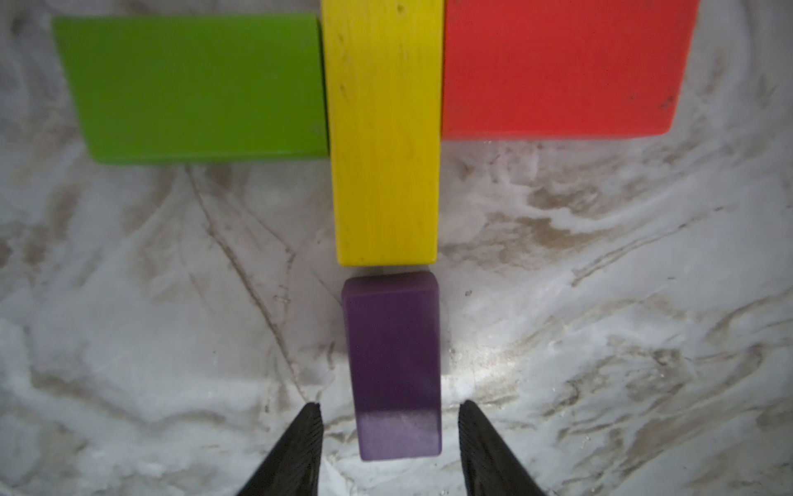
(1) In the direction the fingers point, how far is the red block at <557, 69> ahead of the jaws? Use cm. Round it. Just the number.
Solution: 2
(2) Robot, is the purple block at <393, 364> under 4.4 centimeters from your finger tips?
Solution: Yes.
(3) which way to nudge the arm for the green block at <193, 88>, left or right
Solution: left
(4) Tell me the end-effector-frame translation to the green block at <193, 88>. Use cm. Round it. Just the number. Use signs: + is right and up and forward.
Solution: [-5, 9, 1]
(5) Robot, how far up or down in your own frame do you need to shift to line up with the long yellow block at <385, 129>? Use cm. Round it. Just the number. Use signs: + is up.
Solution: 8
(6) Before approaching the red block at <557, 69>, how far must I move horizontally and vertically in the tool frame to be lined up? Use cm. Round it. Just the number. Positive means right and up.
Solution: [4, 10]
